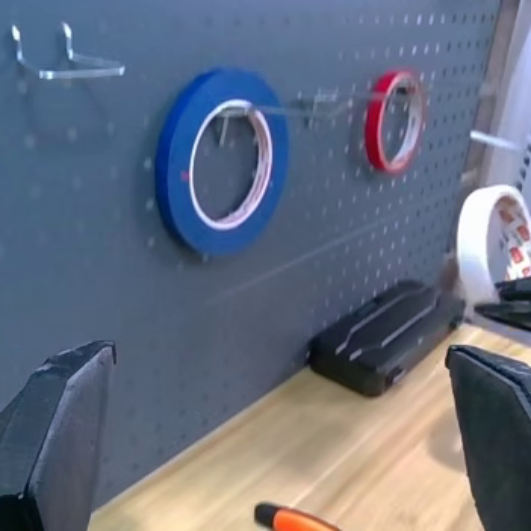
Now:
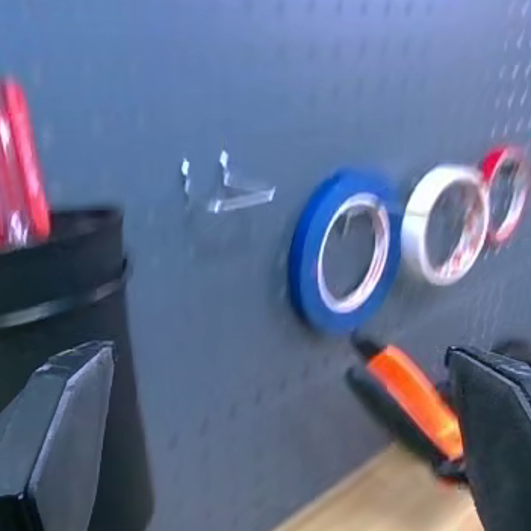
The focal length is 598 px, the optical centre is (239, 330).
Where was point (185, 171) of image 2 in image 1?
[16, 38]
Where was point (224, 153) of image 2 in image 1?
[66, 26]
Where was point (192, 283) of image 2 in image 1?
[34, 181]
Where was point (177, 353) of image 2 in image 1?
[19, 263]
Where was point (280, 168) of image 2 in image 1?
[140, 55]
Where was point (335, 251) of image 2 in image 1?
[211, 162]
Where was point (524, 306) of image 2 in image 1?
[419, 247]
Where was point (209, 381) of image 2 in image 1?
[62, 301]
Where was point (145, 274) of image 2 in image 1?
out of view
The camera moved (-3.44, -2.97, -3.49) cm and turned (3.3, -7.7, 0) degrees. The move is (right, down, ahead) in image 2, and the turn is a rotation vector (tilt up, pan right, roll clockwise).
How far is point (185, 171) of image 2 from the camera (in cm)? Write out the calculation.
In image 1: (16, 38)
Lens distortion: small
With the camera's turn undone = (16, 38) rotated by (-3.3, 7.7, 0) degrees = (108, 90)
Shift in y = 90 - 171 = -81 px
Pixels from centre = 90 - 330 = -240 px
Depth = (focal length · move down - pixels from centre · move ahead) / shift = (598 · (-2.97) - (-240) · (-3.49)) / (-81) = (-1776.06 - 837.6) / (-81) = -2613.66 / (-81) = 32.3 cm
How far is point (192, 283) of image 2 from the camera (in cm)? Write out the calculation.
In image 1: (34, 181)
Lens distortion: small
With the camera's turn undone = (34, 181) rotated by (-3.3, 7.7, 0) degrees = (122, 222)
Shift in x = 122 - 192 = -70 px
Pixels from centre = 122 - 239 = -117 px
Depth = (focal length · move right - pixels from centre · move ahead) / shift = (598 · (-3.44) - (-117) · (-3.49)) / (-70) = (-2057.12 - 408.33) / (-70) = -2465.45 / (-70) = 35.2 cm
